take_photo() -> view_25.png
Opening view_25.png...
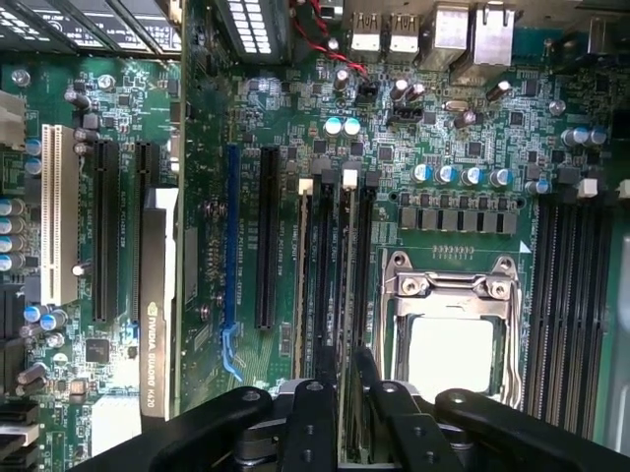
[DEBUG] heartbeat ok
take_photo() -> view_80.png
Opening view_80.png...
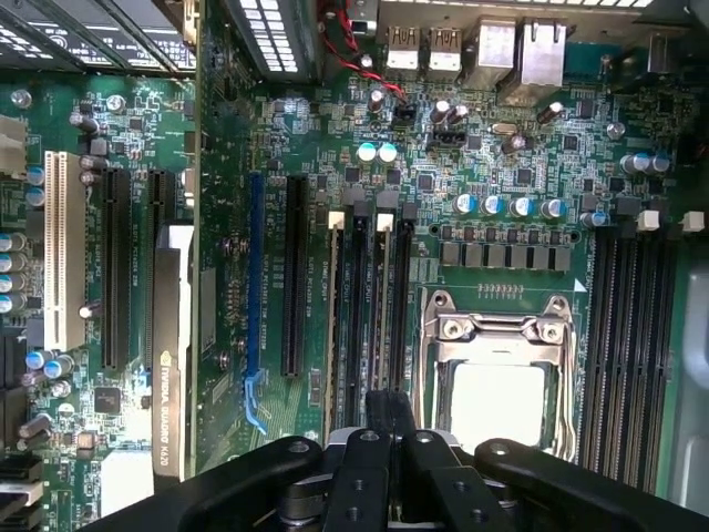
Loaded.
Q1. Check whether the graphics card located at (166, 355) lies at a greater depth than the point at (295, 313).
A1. no

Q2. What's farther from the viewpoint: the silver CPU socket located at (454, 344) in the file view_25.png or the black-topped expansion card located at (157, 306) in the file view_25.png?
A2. silver CPU socket

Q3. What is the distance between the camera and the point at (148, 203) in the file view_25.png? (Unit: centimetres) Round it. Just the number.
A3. 13

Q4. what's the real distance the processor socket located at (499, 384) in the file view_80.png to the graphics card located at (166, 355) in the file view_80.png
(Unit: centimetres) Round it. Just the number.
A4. 14

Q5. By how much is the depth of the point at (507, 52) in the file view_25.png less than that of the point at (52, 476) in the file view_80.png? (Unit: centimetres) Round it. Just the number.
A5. 4

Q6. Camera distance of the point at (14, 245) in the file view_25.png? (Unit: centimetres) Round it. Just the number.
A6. 19

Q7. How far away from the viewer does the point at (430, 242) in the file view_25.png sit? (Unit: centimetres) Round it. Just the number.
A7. 20

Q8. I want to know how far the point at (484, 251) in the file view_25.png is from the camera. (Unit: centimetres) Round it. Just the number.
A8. 20

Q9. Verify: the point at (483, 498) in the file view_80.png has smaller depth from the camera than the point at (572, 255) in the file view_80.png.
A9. yes

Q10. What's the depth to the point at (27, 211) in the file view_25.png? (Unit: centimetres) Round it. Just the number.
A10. 19

